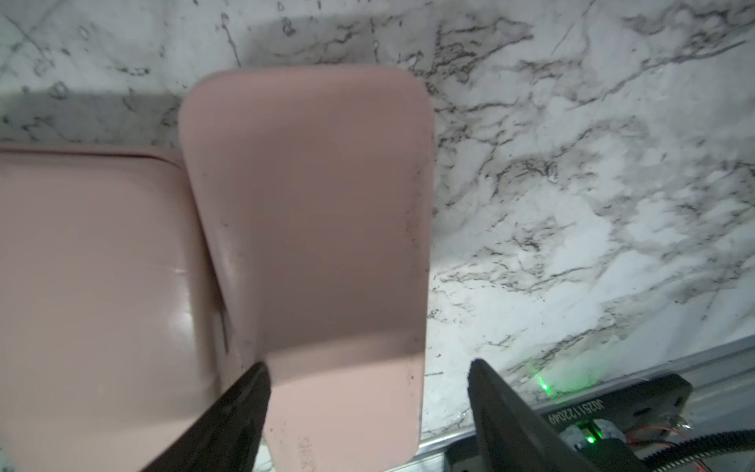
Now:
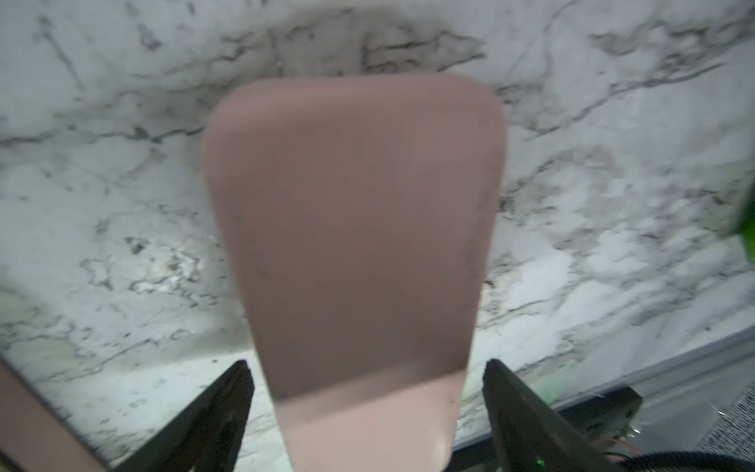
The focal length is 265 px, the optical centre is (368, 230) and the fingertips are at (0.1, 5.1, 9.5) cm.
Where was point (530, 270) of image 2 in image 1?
[572, 235]
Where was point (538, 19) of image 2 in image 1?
[577, 5]
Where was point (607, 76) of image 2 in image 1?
[639, 53]
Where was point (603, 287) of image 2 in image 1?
[643, 258]
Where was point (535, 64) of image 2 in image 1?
[575, 43]
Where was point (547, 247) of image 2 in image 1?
[588, 212]
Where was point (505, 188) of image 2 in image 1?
[550, 154]
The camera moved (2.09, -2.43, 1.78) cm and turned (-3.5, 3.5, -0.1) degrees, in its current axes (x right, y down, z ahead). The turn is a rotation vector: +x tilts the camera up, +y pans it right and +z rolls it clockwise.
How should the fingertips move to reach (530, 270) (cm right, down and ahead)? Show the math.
In image 1: (572, 235)
Lens distortion: small
Corrected for the turn = (572, 235) rotated by (3.5, -3.5, 0.1) degrees = (547, 219)
Disparity in y = 219 - 270 = -51 px
Pixels from centre = 219 - 230 = -11 px
Depth = (focal length * move down - pixels from centre * move ahead) / disparity = (265 * (-2.43) - (-11) * 1.78) / (-51) = (-643.95 - (-19.58)) / (-51) = -624.37 / (-51) = 12.2 cm
Right of the camera = (x - centre x) * depth / focal length = (530 - 368) * 12.2 / 265 = 7.5 cm
Down from the camera = (y - centre y) * depth / focal length = (270 - 230) * 12.2 / 265 = 1.8 cm
From the fingertips = (right, down, depth) - fingertips = (7.5, 1.8, 12.2) - (0.1, 5.1, 9.5) = (7.4, -3.3, 2.7) cm
Between the fingers? no
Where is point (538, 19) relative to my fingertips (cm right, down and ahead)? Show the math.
In image 1: (577, 5)
Lens distortion: small, but non-square pixels can throw off triangulation
Depth by eye ≈ 8.2 cm
Right of the camera ≈ 5.3 cm
Down from the camera ≈ -6.2 cm
From the fingertips = (right, down, depth) - fingertips = (5.3, -6.2, 8.2) - (0.1, 5.1, 9.5) = (5.2, -11.3, -1.3) cm
Between the fingers? no
